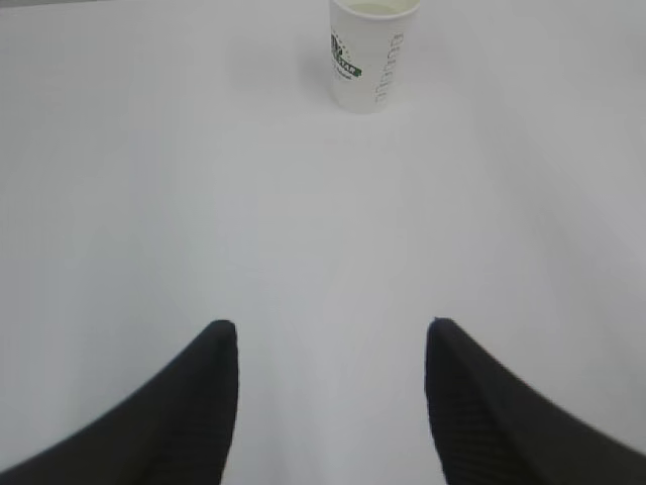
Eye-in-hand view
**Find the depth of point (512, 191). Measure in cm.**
44.3 cm

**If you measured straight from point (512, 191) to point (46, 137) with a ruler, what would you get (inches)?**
16.7 in

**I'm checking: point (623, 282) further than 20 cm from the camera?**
Yes

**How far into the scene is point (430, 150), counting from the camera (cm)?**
46.9 cm

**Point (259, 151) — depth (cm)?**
46.1 cm

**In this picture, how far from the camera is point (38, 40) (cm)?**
53.5 cm

